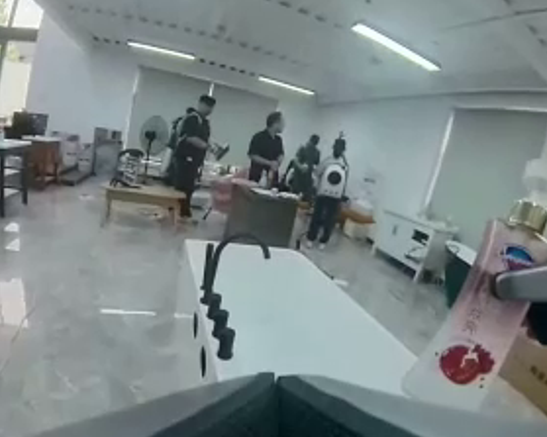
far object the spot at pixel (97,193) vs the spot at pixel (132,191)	The spot at pixel (97,193)
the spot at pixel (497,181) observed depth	12.1 feet
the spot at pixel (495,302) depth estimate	0.7 feet
